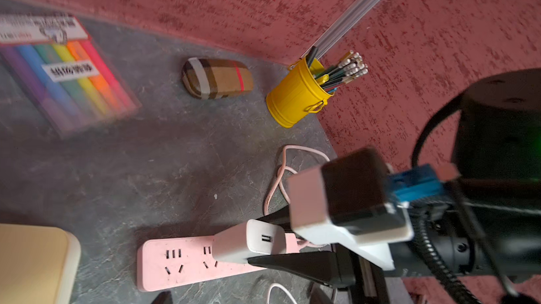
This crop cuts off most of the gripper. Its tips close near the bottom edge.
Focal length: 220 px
gripper approach distance the pink power strip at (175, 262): 0.101 metres
L/R of the pink power strip w.r.t. gripper: Left
TCP line-up move for the plaid case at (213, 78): Left: 0.045 metres, then up: 0.055 metres
the white charging adapter offset from the fingertips along pointing direction: 0.081 metres
